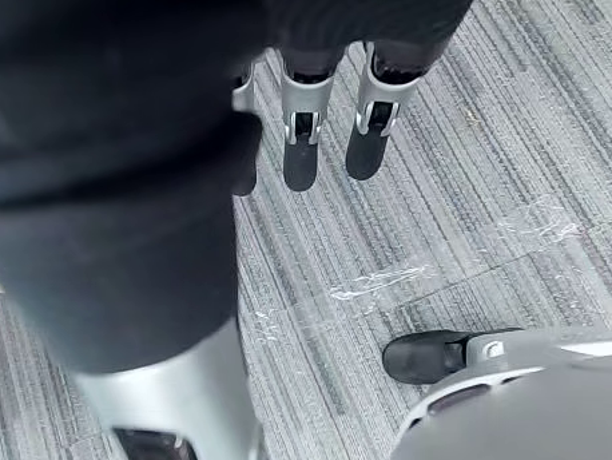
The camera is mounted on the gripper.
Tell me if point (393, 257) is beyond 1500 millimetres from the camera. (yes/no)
No.
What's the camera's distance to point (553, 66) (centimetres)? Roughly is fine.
Around 63 centimetres.
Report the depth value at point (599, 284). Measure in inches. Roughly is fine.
Around 22 inches.
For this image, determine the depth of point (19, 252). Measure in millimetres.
Around 41 millimetres.
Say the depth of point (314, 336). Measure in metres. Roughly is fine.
Around 0.60 metres.
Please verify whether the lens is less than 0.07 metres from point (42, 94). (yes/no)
Yes.
